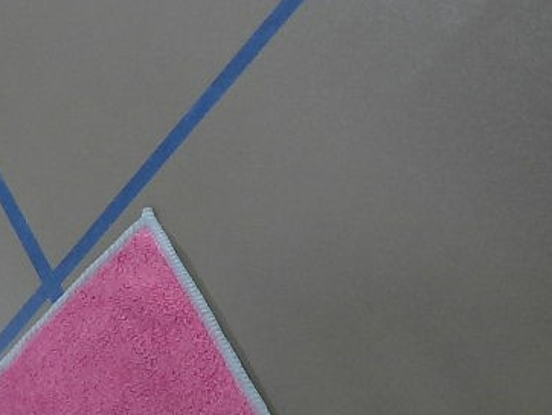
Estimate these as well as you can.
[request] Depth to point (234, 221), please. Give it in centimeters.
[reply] 32.7 cm
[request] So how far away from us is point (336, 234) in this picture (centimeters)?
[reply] 29.7 cm
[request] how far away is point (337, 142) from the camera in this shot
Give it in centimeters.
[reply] 30.6 cm
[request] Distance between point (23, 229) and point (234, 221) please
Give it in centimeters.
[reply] 14.9 cm
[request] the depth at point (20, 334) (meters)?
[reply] 0.390 m
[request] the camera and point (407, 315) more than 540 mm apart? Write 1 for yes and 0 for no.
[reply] 0
